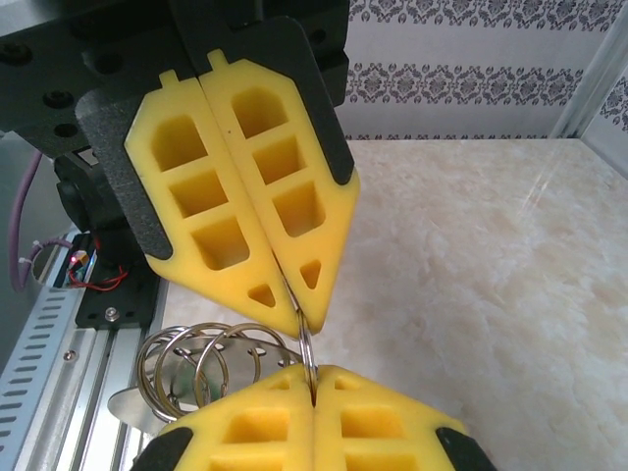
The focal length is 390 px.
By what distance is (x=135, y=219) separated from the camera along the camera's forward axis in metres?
0.083

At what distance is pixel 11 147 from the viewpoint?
574 mm

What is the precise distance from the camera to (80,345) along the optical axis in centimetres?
36.0

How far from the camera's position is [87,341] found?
1.190 feet

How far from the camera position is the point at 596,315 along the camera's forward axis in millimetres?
426

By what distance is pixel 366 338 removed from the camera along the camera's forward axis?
1.272 ft

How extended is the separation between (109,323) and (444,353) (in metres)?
0.328

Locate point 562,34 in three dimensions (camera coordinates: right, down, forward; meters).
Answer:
(0.423, -0.349, 0.650)

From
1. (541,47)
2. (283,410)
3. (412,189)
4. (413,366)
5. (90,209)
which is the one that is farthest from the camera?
(541,47)

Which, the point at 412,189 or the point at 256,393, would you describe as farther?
the point at 412,189

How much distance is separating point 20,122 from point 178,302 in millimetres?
325

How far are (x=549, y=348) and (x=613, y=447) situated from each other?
94 millimetres

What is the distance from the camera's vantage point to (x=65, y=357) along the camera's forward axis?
13.62 inches

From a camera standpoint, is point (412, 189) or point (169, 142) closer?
point (169, 142)

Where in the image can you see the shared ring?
(307, 345)

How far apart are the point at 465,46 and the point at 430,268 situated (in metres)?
0.420

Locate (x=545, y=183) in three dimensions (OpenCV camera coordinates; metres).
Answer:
(0.365, -0.088, 0.605)

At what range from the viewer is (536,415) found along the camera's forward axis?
0.342 meters
